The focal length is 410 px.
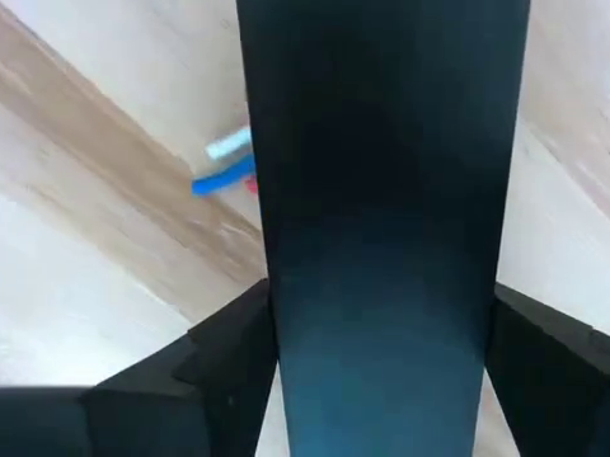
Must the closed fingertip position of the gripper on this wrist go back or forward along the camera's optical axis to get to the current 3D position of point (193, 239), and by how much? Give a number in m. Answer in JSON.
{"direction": "forward", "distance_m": 0.041}

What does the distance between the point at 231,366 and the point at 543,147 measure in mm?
120

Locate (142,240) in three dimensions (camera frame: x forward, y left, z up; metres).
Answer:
(0.151, 0.056, -0.004)

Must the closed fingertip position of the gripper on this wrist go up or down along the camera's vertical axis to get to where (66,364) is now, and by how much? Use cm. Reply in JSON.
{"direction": "down", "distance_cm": 3.4}

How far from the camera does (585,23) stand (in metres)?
0.12

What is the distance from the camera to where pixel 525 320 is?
7.7cm

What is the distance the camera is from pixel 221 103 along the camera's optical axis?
0.446 feet

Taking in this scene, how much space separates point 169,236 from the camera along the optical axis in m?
0.15

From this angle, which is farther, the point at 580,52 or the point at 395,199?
the point at 580,52

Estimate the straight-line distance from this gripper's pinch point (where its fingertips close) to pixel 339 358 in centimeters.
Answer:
2.1

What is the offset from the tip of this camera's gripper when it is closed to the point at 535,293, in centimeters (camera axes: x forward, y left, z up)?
(3.6, -6.4, -0.5)

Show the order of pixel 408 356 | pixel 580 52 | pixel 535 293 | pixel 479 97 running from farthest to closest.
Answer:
pixel 535 293
pixel 580 52
pixel 408 356
pixel 479 97

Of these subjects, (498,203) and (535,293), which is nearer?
(498,203)

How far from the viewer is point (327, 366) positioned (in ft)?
0.32

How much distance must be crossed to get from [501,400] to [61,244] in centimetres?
14.8

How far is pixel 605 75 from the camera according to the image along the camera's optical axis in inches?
4.82

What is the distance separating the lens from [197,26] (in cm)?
13.0

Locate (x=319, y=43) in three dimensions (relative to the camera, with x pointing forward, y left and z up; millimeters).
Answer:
(69, -3, 31)

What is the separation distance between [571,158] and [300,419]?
0.386ft

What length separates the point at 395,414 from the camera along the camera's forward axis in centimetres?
10.1

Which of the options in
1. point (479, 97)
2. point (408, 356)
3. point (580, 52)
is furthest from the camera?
point (580, 52)

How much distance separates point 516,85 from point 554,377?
0.166 feet

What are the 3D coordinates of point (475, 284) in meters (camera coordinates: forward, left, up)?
(0.084, -0.036, -0.012)

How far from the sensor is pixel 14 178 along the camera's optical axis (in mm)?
148

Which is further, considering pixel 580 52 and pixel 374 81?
pixel 580 52

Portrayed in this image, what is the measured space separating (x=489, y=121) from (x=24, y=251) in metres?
0.16
